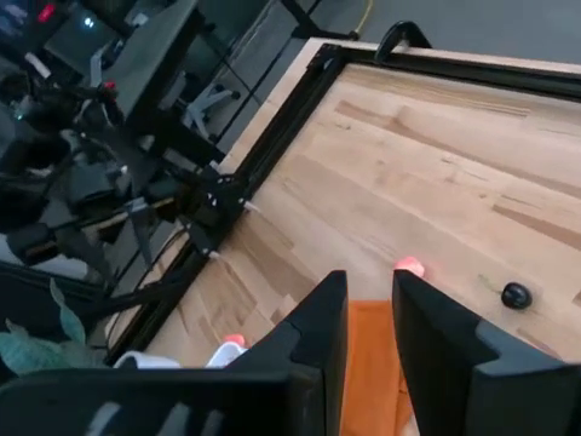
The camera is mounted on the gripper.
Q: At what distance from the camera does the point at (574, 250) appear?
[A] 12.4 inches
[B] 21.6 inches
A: A
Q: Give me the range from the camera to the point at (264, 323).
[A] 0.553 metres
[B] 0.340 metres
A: A
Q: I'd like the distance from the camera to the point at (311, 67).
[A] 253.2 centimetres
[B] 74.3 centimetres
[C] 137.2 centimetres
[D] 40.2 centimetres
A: B
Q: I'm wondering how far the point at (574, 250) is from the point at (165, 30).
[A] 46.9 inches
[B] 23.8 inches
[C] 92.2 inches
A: A
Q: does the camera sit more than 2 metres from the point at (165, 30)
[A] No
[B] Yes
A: A
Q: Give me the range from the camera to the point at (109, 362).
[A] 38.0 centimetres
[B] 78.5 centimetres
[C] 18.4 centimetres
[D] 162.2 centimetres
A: B
